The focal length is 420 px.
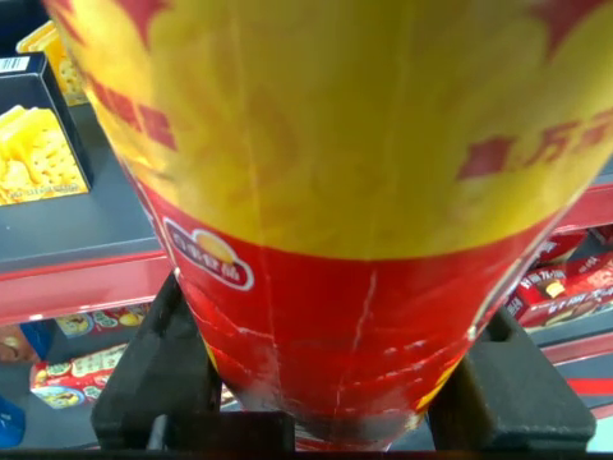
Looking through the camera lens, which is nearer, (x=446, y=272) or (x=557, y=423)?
(x=446, y=272)

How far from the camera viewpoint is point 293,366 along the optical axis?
6.6cm

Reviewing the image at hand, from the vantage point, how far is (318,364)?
2.53 inches

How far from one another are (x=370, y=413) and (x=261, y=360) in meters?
0.03

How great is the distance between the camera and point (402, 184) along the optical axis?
40mm

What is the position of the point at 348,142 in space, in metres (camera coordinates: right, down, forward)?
(0.004, -0.007, 0.037)

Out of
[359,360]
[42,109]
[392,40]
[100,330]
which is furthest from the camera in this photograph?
[100,330]

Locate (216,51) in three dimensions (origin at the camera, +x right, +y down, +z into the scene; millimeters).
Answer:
(-7, -14, 33)

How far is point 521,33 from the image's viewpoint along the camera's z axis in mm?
32

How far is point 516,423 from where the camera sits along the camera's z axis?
70 mm

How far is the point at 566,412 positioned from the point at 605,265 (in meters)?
0.78

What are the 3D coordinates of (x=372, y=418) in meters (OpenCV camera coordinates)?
(0.013, 0.036, 0.081)

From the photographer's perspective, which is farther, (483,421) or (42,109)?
(42,109)

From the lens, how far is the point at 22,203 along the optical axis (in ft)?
1.04

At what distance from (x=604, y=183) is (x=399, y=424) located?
36.7 centimetres

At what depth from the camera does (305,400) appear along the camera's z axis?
0.07 metres

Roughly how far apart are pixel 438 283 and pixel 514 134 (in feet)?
0.06

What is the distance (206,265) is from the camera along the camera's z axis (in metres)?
0.05

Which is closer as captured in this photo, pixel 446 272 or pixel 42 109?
pixel 446 272

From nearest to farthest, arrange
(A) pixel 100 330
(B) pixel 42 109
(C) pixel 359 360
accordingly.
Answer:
(C) pixel 359 360 → (B) pixel 42 109 → (A) pixel 100 330

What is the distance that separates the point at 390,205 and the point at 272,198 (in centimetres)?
1.1

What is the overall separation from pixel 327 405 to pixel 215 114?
0.06m

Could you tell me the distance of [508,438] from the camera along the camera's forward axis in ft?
0.23
